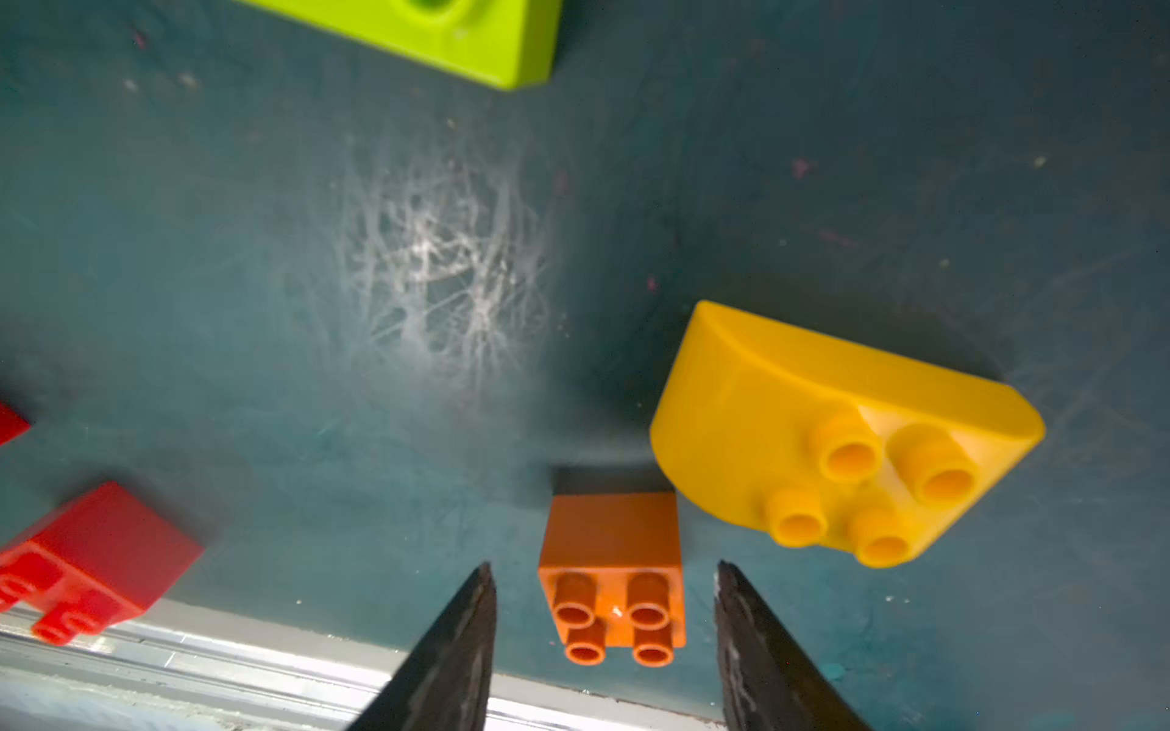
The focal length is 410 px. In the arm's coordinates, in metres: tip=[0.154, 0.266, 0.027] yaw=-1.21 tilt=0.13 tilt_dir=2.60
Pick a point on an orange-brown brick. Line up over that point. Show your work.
Orange-brown brick: at (611, 557)
Going straight down, the gripper lands at: (592, 594)
Offset right in the picture ≈ 0.004 m
Offset up in the picture ≈ 0.010 m
Picture right, in the arm's axes = (cos(yaw), sin(yaw)) = (cos(-1.21), sin(-1.21)) = (0.353, -0.936)
Picture up, in the arm's axes = (-sin(yaw), cos(yaw)) = (0.936, 0.353)
Move = offset right × picture right + offset up × picture up = 0.004 × (0.353, -0.936) + 0.010 × (0.936, 0.353) = (0.011, 0.000) m
New position = tip + move = (0.154, 0.266) + (0.011, 0.000) = (0.165, 0.266) m
Distance to move = √(0.011² + 0.000²) = 0.011 m
Lined up before moving (within 0.02 m)? 0.011 < 0.02, so yes
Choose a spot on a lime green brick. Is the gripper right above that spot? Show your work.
Lime green brick: at (489, 41)
Going straight down, the gripper lands at: (592, 594)
Offset right in the picture ≈ -0.012 m
Offset up in the picture ≈ 0.098 m
Picture right, in the arm's axes = (cos(yaw), sin(yaw)) = (cos(-1.21), sin(-1.21)) = (0.353, -0.936)
Picture up, in the arm's axes = (-sin(yaw), cos(yaw)) = (0.936, 0.353)
Move = offset right × picture right + offset up × picture up = -0.012 × (0.353, -0.936) + 0.098 × (0.936, 0.353) = (0.087, 0.046) m
New position = tip + move = (0.154, 0.266) + (0.087, 0.046) = (0.241, 0.312) m
Distance to move = √(0.087² + 0.046²) = 0.098 m
Lined up (within 0.02 m)? 0.098 ≥ 0.02, so no
